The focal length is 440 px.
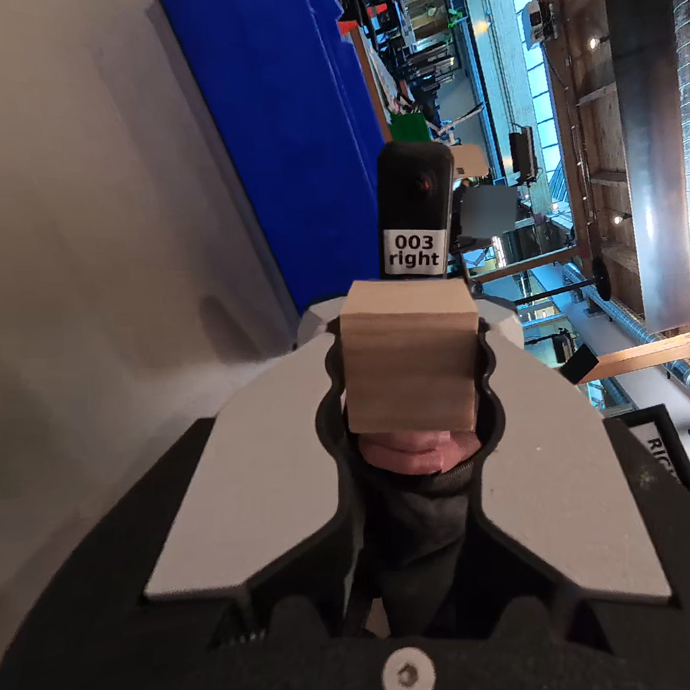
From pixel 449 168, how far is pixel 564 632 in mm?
245

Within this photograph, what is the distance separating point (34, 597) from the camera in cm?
15.9

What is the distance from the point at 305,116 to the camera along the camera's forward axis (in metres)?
0.353

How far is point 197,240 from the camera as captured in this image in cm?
30.8

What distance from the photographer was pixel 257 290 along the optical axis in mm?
363

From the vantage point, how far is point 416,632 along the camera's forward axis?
0.418 metres

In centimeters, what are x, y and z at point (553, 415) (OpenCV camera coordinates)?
(4.4, 1.5, 8.6)

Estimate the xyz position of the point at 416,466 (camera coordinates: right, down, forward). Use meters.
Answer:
(0.044, 0.071, 0.250)

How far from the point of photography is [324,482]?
3.08 inches

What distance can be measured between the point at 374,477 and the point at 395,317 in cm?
28.9

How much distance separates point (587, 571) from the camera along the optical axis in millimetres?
57

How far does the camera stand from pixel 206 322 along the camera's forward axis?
0.952 ft

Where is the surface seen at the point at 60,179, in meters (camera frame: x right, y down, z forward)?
(-0.122, -0.073, 0.225)

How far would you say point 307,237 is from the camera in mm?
390
